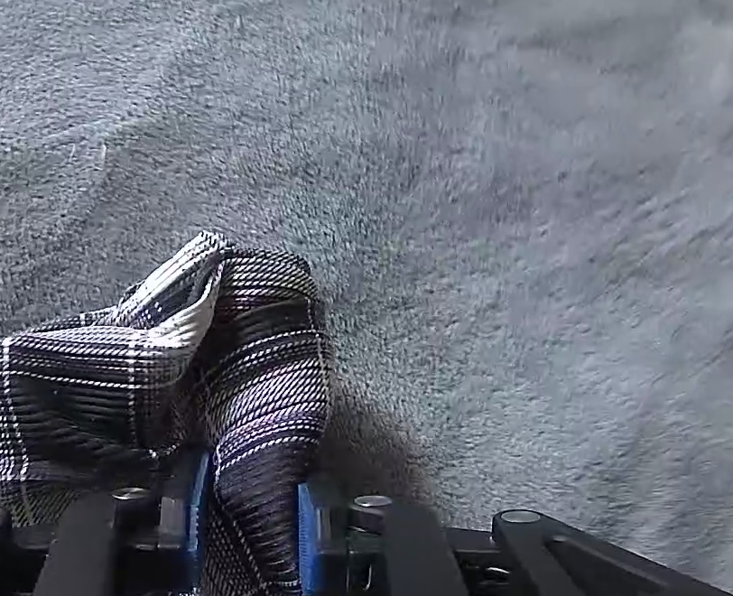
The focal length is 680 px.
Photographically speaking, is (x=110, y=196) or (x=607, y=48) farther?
(x=607, y=48)

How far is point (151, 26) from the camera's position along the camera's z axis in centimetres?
24.7

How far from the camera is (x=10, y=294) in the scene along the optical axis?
0.661ft

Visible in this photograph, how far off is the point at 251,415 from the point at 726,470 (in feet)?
0.733

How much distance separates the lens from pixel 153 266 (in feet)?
0.718

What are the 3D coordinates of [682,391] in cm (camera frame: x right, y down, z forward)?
(13.9, 3.9, 27.1)

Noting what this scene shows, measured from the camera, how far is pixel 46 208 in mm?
214

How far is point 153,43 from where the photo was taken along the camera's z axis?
24.5 centimetres

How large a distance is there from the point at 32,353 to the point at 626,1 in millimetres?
347

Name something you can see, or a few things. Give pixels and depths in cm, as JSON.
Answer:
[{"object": "grey fleece blanket", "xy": [249, 32], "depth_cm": 25.9}]

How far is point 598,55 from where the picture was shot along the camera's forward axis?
31.5 cm

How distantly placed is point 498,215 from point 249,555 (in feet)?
0.548

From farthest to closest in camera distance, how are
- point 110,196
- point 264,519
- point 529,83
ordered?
point 529,83, point 110,196, point 264,519

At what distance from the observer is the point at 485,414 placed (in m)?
0.240

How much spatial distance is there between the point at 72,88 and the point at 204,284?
0.389 ft

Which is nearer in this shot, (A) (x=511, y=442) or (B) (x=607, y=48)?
(A) (x=511, y=442)

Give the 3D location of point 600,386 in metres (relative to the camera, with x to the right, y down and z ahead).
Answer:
(0.094, 0.034, 0.258)

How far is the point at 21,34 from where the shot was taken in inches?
9.03
